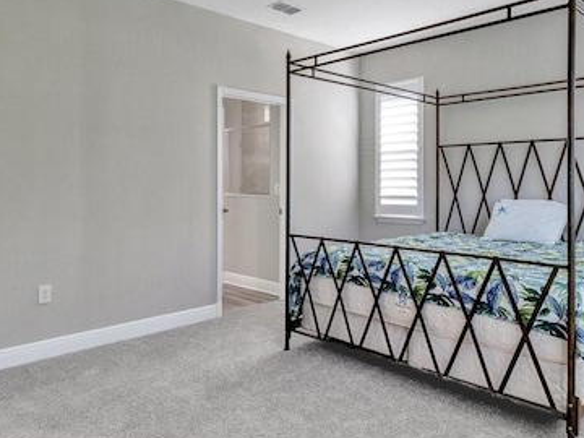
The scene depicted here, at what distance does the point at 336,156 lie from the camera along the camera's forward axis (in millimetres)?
5548

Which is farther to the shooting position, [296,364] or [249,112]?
[249,112]

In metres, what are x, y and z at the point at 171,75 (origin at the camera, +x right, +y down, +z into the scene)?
(-0.99, -1.18, 4.08)

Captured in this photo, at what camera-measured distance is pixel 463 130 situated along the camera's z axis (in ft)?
15.7

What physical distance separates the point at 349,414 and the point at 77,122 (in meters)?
2.66

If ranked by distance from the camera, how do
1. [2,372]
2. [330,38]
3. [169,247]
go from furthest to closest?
[330,38], [169,247], [2,372]

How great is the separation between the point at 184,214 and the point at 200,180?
0.33 meters

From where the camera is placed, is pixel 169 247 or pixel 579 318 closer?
pixel 579 318

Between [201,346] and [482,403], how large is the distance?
6.41 ft

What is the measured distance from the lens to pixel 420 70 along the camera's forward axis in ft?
16.8

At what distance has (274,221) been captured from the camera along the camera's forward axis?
5.40 meters

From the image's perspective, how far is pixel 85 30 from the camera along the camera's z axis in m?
3.58

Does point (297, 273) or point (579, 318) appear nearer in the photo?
point (579, 318)

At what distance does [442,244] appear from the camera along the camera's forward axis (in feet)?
12.5

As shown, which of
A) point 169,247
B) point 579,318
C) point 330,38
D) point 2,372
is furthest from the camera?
point 330,38

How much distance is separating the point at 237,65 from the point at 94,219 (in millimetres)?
1871

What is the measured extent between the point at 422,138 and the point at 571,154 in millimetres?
3017

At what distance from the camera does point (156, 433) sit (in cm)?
248

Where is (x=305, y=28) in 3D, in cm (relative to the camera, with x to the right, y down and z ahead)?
(14, -187, 480)

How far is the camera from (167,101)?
4.08 meters

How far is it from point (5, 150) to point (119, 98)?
0.87 meters

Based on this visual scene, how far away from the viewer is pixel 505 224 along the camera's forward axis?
160 inches

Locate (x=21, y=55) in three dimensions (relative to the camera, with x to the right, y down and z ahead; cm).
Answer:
(-179, -109, 332)
